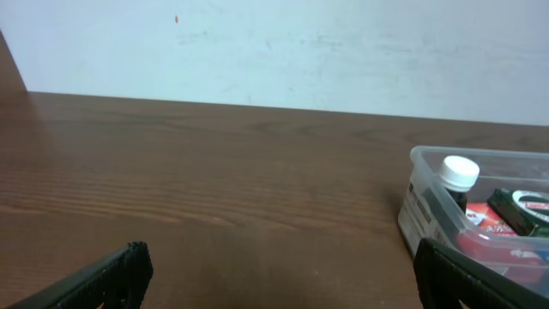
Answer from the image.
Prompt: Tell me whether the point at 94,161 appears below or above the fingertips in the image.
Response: above

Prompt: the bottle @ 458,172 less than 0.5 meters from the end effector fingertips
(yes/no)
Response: yes

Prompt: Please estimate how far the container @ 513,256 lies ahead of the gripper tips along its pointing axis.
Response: 0.09 meters

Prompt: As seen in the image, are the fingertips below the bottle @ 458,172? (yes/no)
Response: yes

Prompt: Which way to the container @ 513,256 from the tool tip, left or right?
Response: right

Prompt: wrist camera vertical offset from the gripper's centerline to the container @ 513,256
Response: 0.09 meters down

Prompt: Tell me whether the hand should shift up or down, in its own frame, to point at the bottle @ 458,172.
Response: down

